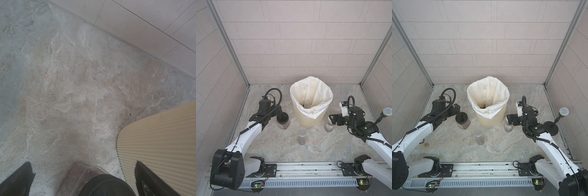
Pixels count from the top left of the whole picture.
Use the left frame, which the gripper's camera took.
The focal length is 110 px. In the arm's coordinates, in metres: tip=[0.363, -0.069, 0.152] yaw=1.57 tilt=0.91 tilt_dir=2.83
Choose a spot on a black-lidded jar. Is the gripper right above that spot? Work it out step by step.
Black-lidded jar: pixel (107, 185)
Going straight down, the gripper lands at: (58, 156)
Gap right in the image ≈ 0.039 m
Gap up in the image ≈ -0.025 m
Image right, in the arm's axes = (cos(yaw), sin(yaw)) = (cos(1.57), sin(1.57)) = (0.001, 1.000)
Image up, in the arm's axes = (-sin(yaw), cos(yaw)) = (-1.000, 0.001)
Move = gap right * image right + gap up * image up = 0.039 * (0.001, 1.000) + (-0.025) * (-1.000, 0.001) = (0.025, 0.039) m
New position = tip + move = (0.363, -0.069) + (0.025, 0.039) = (0.388, -0.030) m
Distance to move = sqrt(0.025^2 + 0.039^2) = 0.046 m
Lined up (within 0.02 m)? 0.046 >= 0.02, so no
